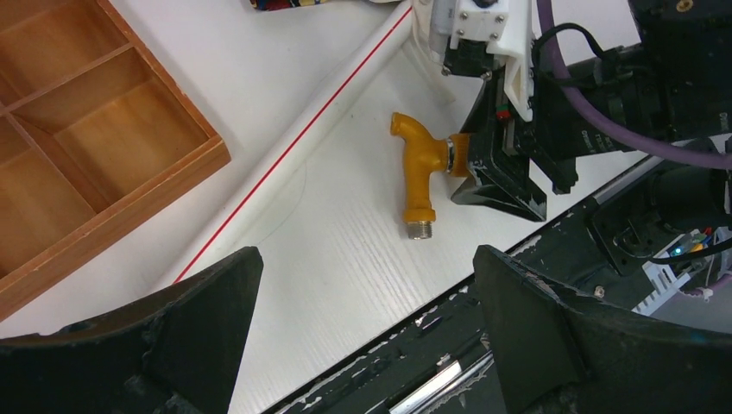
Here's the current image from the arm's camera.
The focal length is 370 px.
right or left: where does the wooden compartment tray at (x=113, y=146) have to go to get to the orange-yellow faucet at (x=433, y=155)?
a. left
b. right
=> b.
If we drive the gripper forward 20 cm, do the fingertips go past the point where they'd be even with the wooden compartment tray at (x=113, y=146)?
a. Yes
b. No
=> a.
